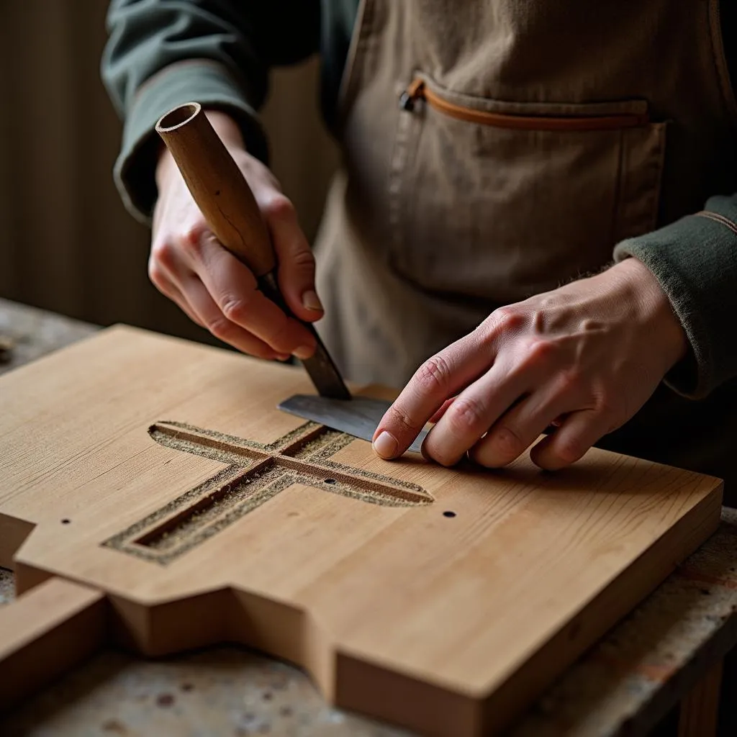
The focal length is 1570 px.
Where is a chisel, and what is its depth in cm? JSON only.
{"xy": [236, 217], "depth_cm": 83.0}
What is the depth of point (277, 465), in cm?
80.2
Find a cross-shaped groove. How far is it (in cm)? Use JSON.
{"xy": [250, 484], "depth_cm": 78.0}
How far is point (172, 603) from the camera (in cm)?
68.2
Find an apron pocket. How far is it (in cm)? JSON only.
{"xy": [516, 190], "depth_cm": 90.0}
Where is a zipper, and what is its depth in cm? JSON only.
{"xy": [517, 120], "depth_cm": 88.5}
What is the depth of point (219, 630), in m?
0.697
